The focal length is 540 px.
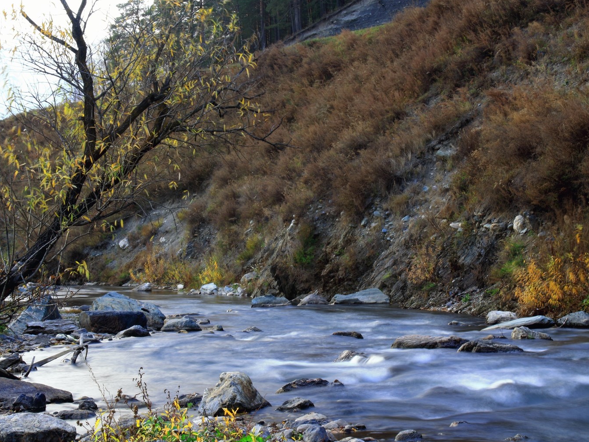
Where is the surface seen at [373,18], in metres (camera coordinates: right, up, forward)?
(5.24, 13.44, 36.05)

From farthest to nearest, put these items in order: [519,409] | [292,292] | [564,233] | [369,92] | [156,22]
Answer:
[369,92]
[292,292]
[564,233]
[156,22]
[519,409]

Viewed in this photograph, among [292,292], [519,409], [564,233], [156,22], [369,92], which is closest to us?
[519,409]

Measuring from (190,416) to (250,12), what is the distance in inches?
1799

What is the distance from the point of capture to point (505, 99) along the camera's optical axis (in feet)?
41.2

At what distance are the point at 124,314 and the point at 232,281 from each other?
6.65 m

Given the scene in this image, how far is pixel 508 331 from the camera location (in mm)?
7652

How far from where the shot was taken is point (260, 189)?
1741 centimetres

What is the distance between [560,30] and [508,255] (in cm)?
781

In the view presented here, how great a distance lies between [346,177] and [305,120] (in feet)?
19.4

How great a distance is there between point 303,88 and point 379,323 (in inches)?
600

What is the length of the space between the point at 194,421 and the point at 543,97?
33.4ft

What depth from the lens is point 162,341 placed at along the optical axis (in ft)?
26.8

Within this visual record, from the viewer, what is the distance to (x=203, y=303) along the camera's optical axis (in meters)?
13.3

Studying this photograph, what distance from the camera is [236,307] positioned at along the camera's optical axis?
12195 mm

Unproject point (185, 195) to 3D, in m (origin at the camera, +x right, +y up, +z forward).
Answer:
(-1.09, 0.25, 5.36)

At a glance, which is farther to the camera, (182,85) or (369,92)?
(369,92)

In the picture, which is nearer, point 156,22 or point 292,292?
point 156,22

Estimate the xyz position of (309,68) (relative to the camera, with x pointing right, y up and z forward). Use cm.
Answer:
(66, 668, 2366)

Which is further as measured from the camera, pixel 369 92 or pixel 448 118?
pixel 369 92

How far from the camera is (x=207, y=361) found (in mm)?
6754

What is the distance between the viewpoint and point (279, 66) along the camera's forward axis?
2618 centimetres

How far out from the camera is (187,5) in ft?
17.4
